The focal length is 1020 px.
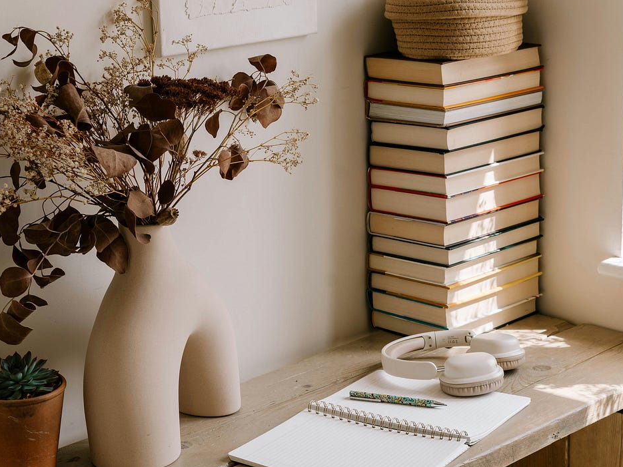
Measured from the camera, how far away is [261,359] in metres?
1.72

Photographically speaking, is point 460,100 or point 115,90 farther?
point 460,100

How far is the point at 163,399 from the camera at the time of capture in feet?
4.41

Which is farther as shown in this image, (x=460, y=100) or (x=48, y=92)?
(x=460, y=100)

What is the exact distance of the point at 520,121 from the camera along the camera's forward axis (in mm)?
1820

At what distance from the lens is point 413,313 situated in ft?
5.95

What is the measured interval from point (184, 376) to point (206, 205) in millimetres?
269

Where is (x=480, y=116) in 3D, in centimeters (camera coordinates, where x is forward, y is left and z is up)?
(173, -29, 20)

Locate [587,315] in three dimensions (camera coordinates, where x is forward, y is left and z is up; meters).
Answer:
(1.89, -0.52, -0.15)

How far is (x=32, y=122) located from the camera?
1232 mm

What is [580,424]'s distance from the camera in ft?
4.99

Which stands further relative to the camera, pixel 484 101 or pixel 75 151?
pixel 484 101

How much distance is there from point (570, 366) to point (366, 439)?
0.44 metres

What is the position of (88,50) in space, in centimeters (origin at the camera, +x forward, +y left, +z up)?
(141, 31, 25)

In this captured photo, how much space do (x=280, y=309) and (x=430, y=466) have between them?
1.60ft

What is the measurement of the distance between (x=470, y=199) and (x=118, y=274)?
0.68 m

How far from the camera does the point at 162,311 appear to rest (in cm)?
134

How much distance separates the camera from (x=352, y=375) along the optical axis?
167 cm

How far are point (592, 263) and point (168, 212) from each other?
877 millimetres

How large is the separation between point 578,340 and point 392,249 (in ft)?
1.21

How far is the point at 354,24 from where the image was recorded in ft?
5.75
